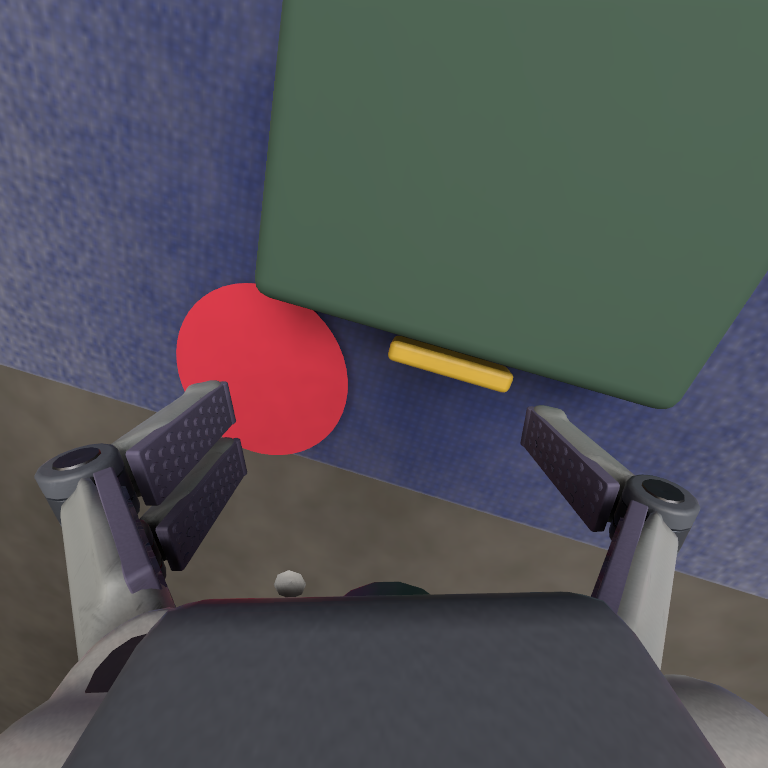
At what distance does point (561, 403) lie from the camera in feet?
0.839

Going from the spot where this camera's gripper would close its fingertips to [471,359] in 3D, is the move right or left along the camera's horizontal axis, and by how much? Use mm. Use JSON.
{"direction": "right", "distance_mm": 57}

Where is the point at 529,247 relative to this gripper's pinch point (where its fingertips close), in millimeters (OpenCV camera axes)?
(75, -87, 26)

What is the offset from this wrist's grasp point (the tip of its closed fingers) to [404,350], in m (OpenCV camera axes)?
(0.014, -0.039, 0.062)

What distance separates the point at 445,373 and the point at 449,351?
0.017 m

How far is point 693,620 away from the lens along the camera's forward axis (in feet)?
1.071

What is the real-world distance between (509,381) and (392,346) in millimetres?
76

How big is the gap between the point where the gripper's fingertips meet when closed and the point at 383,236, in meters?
0.102

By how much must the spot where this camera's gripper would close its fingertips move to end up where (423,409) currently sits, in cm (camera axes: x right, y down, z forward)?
(3.6, 0.4, 14.2)

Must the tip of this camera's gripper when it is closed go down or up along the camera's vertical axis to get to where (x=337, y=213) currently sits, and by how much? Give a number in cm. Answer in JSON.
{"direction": "up", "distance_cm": 10.8}

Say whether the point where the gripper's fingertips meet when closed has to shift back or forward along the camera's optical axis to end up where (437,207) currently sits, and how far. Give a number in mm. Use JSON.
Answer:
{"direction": "forward", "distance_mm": 25}

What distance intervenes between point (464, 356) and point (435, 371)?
23 millimetres

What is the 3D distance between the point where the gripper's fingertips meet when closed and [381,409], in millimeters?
148

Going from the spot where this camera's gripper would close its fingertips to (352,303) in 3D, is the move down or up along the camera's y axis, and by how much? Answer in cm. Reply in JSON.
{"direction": "up", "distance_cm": 6.5}

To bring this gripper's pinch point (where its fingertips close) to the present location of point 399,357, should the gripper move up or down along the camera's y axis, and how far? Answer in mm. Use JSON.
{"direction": "up", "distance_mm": 35}

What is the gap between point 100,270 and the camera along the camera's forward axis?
27.0 centimetres

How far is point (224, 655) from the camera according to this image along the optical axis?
0.017 m

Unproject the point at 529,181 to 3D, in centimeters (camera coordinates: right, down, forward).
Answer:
(6.9, -9.7, 14.8)

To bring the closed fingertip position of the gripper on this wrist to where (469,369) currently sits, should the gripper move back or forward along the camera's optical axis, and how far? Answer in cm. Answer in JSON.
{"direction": "forward", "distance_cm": 6.1}

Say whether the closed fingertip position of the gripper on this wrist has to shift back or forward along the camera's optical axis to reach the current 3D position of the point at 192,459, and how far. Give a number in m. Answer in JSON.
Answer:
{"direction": "back", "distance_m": 0.031}
